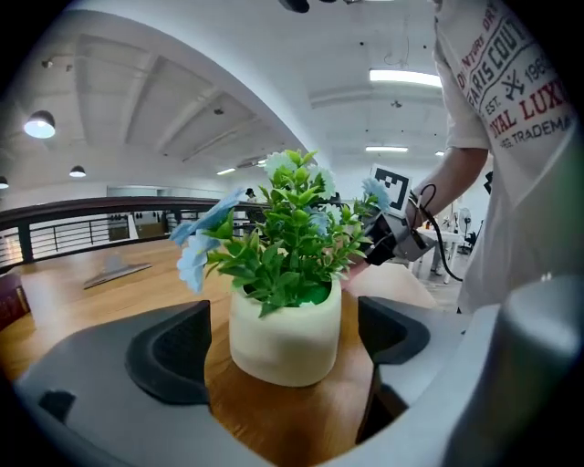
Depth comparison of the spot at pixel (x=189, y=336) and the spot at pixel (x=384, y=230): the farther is the spot at pixel (x=384, y=230).
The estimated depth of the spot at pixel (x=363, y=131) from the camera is 297.1 centimetres.
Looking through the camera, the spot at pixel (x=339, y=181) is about 444.6 centimetres away.
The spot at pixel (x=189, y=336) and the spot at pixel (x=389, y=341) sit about 11.7 centimetres from each other.
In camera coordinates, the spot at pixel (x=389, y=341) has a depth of 5.6 centimetres.
